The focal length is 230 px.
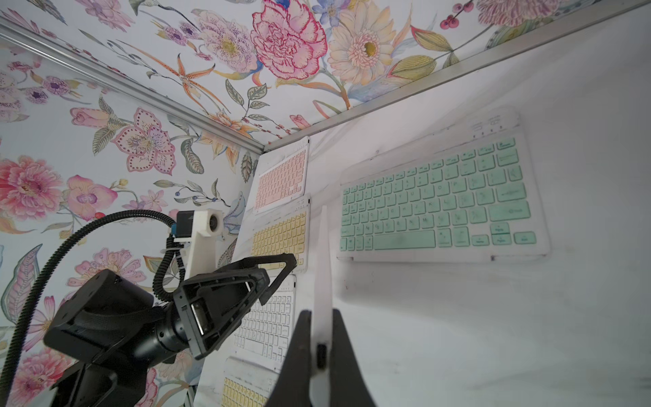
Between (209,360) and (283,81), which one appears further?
(209,360)

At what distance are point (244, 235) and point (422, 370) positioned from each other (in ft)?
1.828

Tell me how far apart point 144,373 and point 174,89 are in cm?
58.6

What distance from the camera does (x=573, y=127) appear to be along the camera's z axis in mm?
199

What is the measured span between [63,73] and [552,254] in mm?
931

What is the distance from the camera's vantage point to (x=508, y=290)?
0.660 ft

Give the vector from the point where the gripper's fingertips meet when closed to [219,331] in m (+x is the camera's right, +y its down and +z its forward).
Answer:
(-0.091, 0.066, 0.114)

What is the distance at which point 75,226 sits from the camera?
555 mm

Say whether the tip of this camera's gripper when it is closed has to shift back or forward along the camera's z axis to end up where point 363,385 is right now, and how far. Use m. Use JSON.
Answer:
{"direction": "back", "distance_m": 0.036}

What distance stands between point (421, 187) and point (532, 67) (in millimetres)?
156

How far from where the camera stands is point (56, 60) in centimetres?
52.3

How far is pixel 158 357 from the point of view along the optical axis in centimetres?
25.6

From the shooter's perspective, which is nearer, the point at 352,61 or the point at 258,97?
the point at 352,61

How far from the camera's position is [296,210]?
0.497 metres

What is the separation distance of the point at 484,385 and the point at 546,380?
0.044 meters

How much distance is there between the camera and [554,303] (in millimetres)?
179

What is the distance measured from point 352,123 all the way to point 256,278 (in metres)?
0.325

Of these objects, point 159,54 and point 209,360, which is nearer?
point 159,54

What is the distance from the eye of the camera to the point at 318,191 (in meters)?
0.462

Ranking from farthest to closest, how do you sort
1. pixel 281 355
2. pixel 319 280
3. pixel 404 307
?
1. pixel 281 355
2. pixel 404 307
3. pixel 319 280

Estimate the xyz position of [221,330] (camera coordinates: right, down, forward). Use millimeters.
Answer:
(-90, 118, 212)

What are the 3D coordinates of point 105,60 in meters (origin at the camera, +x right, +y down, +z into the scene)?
(-0.507, -0.298, 0.540)

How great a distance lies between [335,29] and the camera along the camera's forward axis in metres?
0.337

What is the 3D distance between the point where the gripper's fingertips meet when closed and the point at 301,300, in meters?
0.338

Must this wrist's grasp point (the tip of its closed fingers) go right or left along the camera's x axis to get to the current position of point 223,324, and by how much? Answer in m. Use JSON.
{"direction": "left", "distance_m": 0.088}

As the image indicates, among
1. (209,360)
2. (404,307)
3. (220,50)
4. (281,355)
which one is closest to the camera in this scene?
(404,307)

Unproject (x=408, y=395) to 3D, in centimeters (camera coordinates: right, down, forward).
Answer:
(9.5, 19.5, 23.8)
